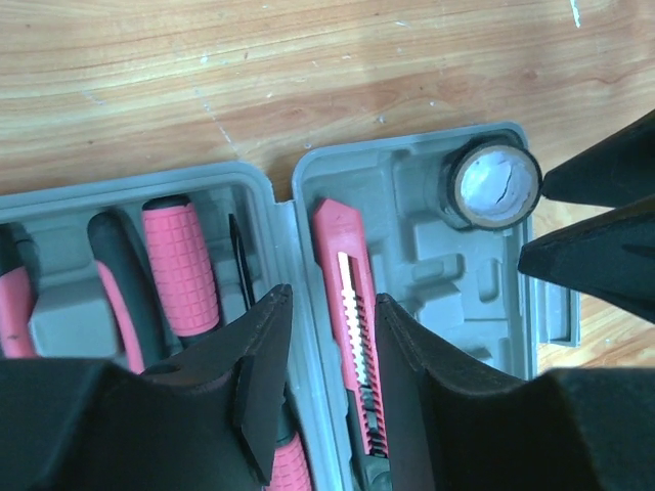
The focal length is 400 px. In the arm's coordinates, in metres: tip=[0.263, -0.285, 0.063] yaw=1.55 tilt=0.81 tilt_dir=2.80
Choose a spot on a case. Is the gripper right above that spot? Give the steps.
Case: pixel (455, 278)
Going straight down, the gripper lands at: (311, 282)
Error right in the image ≈ 0.084 m
Error up in the image ≈ -0.003 m
Image right, in the arm's axes = (cos(yaw), sin(yaw)) = (cos(1.55), sin(1.55)) = (0.021, 1.000)
Image up, in the arm's axes = (-sin(yaw), cos(yaw)) = (-1.000, 0.021)
Move = error right × image right + error up × image up = 0.084 × (0.021, 1.000) + (-0.003) × (-1.000, 0.021) = (0.005, 0.084) m
New position = tip + move = (0.263, -0.285) + (0.005, 0.084) = (0.268, -0.201) m
Distance to move = √(0.005² + 0.084²) = 0.084 m
Lined up (within 0.02 m)? 0.084 ≥ 0.02, so no
